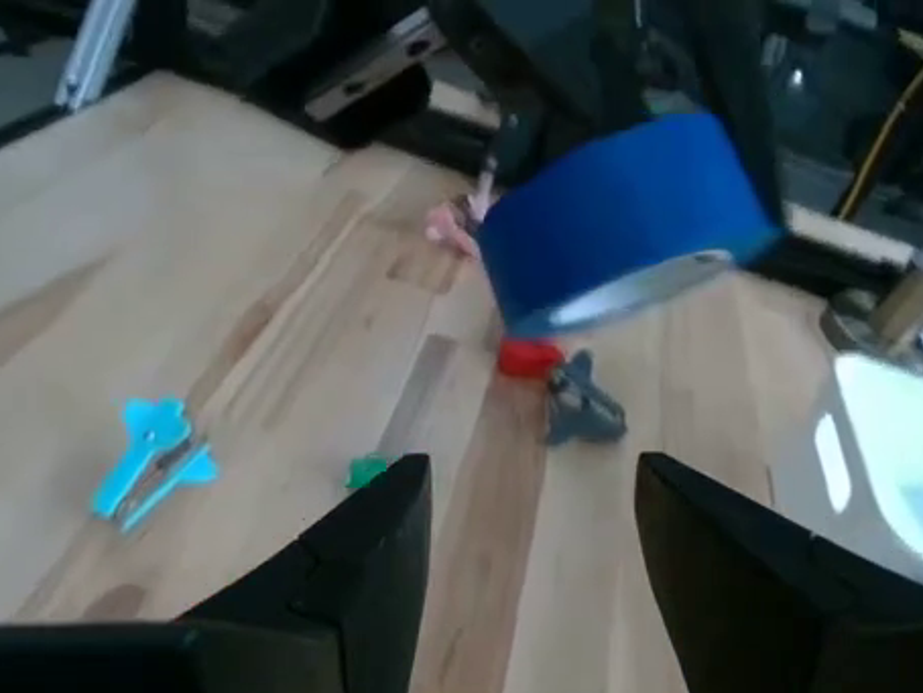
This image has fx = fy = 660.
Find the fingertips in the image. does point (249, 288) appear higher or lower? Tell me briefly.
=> Point (249, 288) is higher in the image.
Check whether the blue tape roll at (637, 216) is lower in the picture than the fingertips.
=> No.
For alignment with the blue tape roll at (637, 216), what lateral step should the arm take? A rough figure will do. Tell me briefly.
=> Estimate: 2 centimetres right.
